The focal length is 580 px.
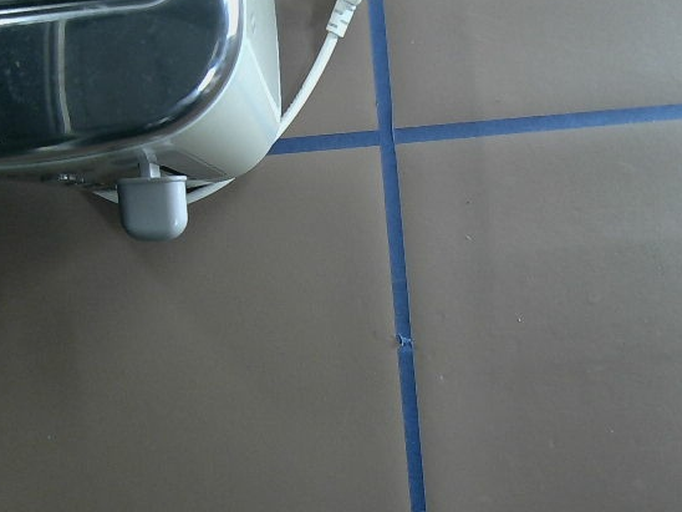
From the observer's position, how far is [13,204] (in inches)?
14.54

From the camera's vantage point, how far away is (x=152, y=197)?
0.235m

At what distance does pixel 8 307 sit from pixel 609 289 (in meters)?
0.390

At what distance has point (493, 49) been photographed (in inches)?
14.66

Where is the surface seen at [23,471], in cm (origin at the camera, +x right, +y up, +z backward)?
(-20.7, -14.0, -37.5)

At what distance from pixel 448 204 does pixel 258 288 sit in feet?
0.442

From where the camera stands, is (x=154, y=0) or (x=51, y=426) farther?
(x=51, y=426)

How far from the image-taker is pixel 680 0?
1.226ft

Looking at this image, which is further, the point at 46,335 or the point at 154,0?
the point at 46,335

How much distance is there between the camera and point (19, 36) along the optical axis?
18.5cm

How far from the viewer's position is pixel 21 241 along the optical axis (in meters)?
0.370

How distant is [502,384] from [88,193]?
0.965 ft

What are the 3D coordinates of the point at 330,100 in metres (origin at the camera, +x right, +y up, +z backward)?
(-0.007, 0.099, -0.372)

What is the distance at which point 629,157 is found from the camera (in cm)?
37.7

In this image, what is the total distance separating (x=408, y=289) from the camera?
377 millimetres

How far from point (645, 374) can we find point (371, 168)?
0.746 ft

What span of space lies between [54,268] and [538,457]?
0.339 metres

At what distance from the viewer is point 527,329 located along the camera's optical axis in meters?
0.379

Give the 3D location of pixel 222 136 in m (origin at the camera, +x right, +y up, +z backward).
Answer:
(-0.049, 0.049, -0.239)

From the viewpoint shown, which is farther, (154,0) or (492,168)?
(492,168)
